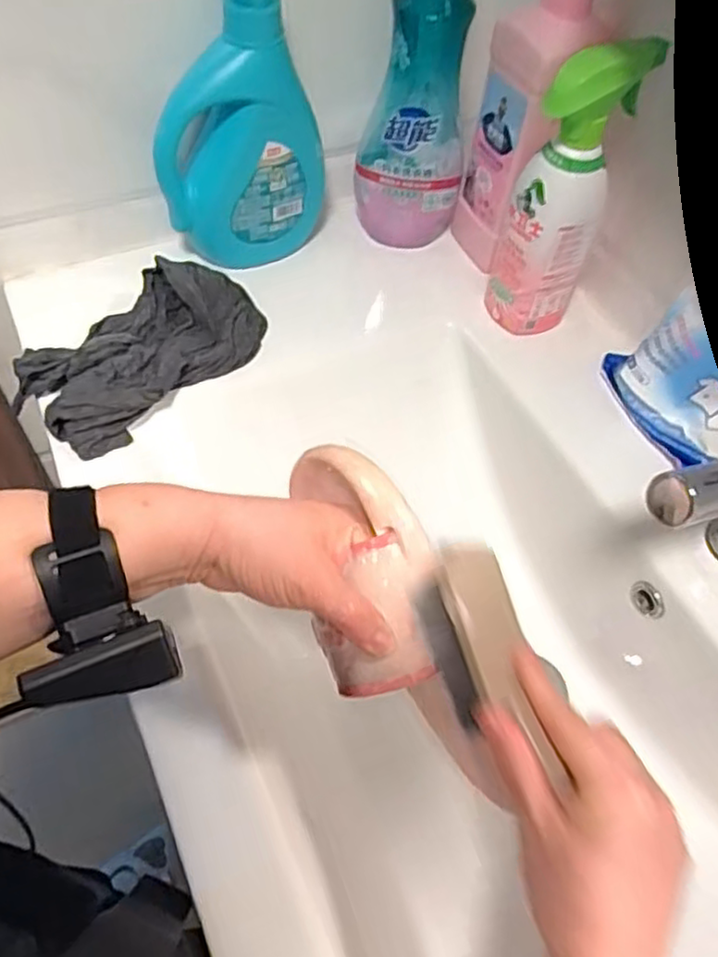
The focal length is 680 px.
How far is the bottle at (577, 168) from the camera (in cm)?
55.3
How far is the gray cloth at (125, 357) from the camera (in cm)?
55.5
